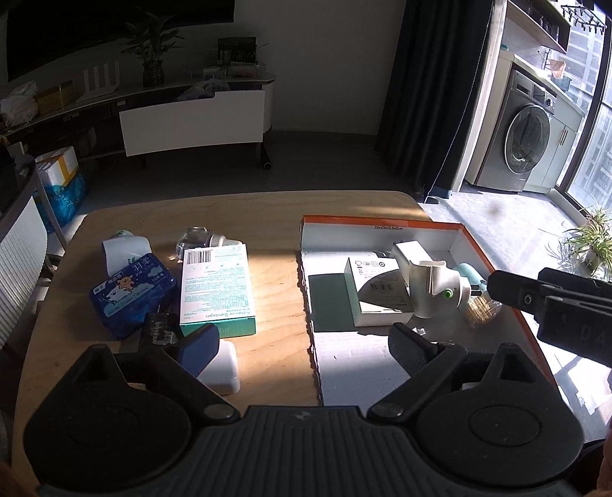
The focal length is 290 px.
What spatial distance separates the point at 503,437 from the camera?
41 mm

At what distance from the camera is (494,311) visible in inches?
10.16

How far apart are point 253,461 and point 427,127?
4.542ft

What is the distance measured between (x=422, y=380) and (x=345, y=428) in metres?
0.03

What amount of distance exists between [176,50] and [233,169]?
71.8 cm

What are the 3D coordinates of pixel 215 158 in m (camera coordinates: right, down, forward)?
(-0.453, -0.528, 1.345)

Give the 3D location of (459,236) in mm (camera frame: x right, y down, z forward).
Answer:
(217, -35, 357)

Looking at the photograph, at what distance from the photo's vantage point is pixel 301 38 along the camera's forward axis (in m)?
1.13

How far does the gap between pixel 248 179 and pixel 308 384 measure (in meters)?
1.13

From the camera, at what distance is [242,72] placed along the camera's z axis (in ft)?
3.50

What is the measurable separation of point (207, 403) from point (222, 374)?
153 mm

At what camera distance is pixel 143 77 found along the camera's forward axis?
3.071 feet

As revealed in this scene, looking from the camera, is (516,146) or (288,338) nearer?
(288,338)

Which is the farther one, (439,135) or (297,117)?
(297,117)

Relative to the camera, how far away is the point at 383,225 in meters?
0.34

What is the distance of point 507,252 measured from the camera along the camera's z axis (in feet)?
3.55

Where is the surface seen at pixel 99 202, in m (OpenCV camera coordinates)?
(-0.919, -0.263, 1.019)

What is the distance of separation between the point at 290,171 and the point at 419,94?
2.415 ft

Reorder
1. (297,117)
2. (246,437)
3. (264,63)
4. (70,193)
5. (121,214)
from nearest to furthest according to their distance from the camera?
(246,437), (121,214), (70,193), (264,63), (297,117)

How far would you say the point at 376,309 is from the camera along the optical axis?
263mm

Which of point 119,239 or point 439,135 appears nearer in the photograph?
point 119,239

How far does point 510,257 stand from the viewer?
41.86 inches

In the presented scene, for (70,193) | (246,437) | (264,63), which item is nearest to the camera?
(246,437)
